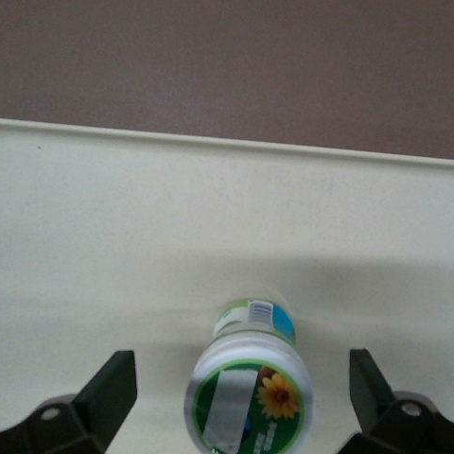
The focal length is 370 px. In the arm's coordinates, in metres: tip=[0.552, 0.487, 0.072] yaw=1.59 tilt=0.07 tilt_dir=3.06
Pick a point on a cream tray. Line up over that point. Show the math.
Cream tray: pixel (103, 236)
Spot straight below the gripper: (244, 352)
Offset right in the image ≈ -0.092 m
Offset up in the image ≈ 0.045 m
Image right, in the arm's axes = (cos(yaw), sin(yaw)) = (cos(1.59), sin(1.59)) = (-0.019, 1.000)
Image up, in the arm's axes = (-sin(yaw), cos(yaw)) = (-1.000, -0.019)
Move = offset right × image right + offset up × image up = -0.092 × (-0.019, 1.000) + 0.045 × (-1.000, -0.019) = (-0.043, -0.093) m
Goal = tip + move = (0.552, 0.487) + (-0.043, -0.093) = (0.509, 0.394) m
Distance to move = √((-0.043)² + (-0.093)²) = 0.102 m
Lined up before moving (within 0.02 m)? 0.102 ≥ 0.02, so no
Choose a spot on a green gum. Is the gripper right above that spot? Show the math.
Green gum: pixel (249, 388)
Spot straight below the gripper: (244, 352)
Offset right in the image ≈ 0.002 m
Offset up in the image ≈ -0.012 m
Image right, in the arm's axes = (cos(yaw), sin(yaw)) = (cos(1.59), sin(1.59)) = (-0.019, 1.000)
Image up, in the arm's axes = (-sin(yaw), cos(yaw)) = (-1.000, -0.019)
Move = offset right × image right + offset up × image up = 0.002 × (-0.019, 1.000) + (-0.012) × (-1.000, -0.019) = (0.012, 0.002) m
Goal = tip + move = (0.552, 0.487) + (0.012, 0.002) = (0.564, 0.489) m
Distance to move = √(0.012² + 0.002²) = 0.012 m
Lined up (within 0.02 m)? 0.012 < 0.02, so yes
